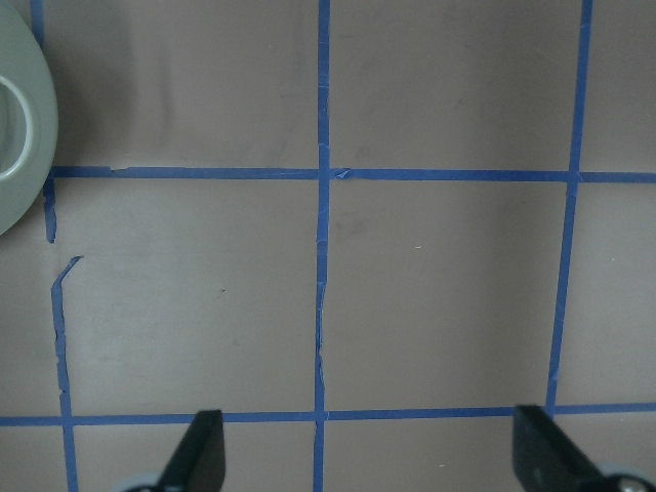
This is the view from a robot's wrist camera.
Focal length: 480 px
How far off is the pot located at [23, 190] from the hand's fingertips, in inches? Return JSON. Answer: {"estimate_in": 13.7}
